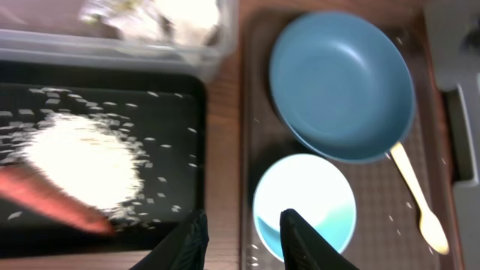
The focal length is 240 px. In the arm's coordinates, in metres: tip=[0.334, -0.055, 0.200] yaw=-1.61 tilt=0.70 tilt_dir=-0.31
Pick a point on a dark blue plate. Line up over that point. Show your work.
Dark blue plate: pixel (342, 85)
Going straight down, the gripper lands at: (203, 200)
Gap right in the picture ≈ 0.197 m
Gap up in the picture ≈ 0.165 m
Picture right, in the arm's axes = (cos(yaw), sin(yaw)) = (cos(-1.61), sin(-1.61)) = (-0.039, -0.999)
Picture up, in the arm's axes = (-sin(yaw), cos(yaw)) = (0.999, -0.039)
Move = gap right * picture right + gap up * picture up = 0.197 * (-0.039, -0.999) + 0.165 * (0.999, -0.039) = (0.157, -0.203) m
Target = tip + move = (0.334, -0.055) + (0.157, -0.203) = (0.491, -0.258) m
Length of the move = sqrt(0.157^2 + (-0.203)^2) = 0.257 m
Lined up before the move (within 0.02 m)? 0.257 >= 0.02, so no
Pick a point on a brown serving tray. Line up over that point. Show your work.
Brown serving tray: pixel (387, 247)
Going straight down, the gripper lands at: (203, 200)
Gap right in the picture ≈ 0.249 m
Gap up in the picture ≈ -0.063 m
Picture right, in the arm's axes = (cos(yaw), sin(yaw)) = (cos(-1.61), sin(-1.61)) = (-0.039, -0.999)
Picture up, in the arm's axes = (-sin(yaw), cos(yaw)) = (0.999, -0.039)
Move = gap right * picture right + gap up * picture up = 0.249 * (-0.039, -0.999) + (-0.063) * (0.999, -0.039) = (-0.073, -0.246) m
Target = tip + move = (0.334, -0.055) + (-0.073, -0.246) = (0.261, -0.301) m
Length of the move = sqrt((-0.073)^2 + (-0.246)^2) = 0.257 m
Lined up before the move (within 0.02 m)? 0.257 >= 0.02, so no
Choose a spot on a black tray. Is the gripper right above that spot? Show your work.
Black tray: pixel (169, 113)
Going straight down, the gripper lands at: (203, 200)
Gap right in the picture ≈ -0.047 m
Gap up in the picture ≈ 0.104 m
Picture right, in the arm's axes = (cos(yaw), sin(yaw)) = (cos(-1.61), sin(-1.61)) = (-0.039, -0.999)
Picture up, in the arm's axes = (-sin(yaw), cos(yaw)) = (0.999, -0.039)
Move = gap right * picture right + gap up * picture up = -0.047 * (-0.039, -0.999) + 0.104 * (0.999, -0.039) = (0.106, 0.043) m
Target = tip + move = (0.334, -0.055) + (0.106, 0.043) = (0.440, -0.012) m
Length of the move = sqrt(0.106^2 + 0.043^2) = 0.114 m
Lined up (within 0.02 m)? 0.114 >= 0.02, so no
